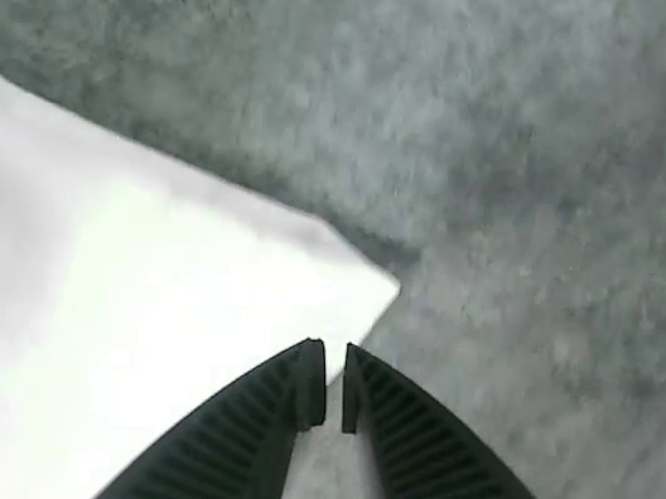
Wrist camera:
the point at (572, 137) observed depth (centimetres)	16.7
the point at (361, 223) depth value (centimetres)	17.7
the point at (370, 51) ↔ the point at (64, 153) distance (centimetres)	9.4
